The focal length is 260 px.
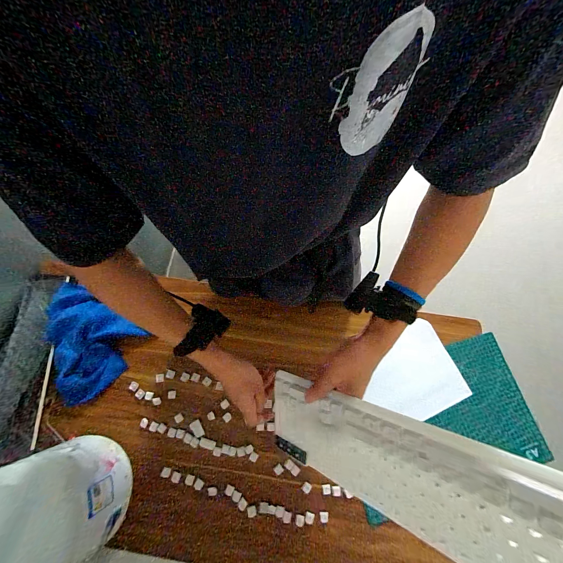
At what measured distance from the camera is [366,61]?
0.173 metres

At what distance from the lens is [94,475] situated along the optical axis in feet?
1.601

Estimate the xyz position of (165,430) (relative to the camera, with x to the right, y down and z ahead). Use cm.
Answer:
(-27.6, 35.2, 62.0)

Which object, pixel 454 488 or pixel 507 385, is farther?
pixel 507 385

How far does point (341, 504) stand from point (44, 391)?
720 mm

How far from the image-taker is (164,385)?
64.1 centimetres

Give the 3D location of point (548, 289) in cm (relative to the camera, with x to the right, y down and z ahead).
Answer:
(72.0, 2.3, 70.5)

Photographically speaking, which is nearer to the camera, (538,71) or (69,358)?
(538,71)

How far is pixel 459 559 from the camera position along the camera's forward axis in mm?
267

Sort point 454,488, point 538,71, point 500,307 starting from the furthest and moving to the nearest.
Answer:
point 500,307 > point 454,488 > point 538,71

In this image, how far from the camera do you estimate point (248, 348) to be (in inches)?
17.67

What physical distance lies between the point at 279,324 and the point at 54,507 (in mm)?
477

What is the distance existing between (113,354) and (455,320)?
92.0 cm

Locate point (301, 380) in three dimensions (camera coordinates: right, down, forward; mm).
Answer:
(32, 158, 418)

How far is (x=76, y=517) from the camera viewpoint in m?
0.437

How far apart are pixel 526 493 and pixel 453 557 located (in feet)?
0.391

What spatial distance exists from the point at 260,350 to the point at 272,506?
1.300 feet

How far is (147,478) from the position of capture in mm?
584

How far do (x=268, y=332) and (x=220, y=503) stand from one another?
42.7cm

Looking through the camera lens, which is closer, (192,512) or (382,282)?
(382,282)

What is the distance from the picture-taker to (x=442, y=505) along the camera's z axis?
27.6 centimetres

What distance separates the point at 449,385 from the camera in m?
0.620

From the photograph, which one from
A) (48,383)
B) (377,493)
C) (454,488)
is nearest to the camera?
(454,488)
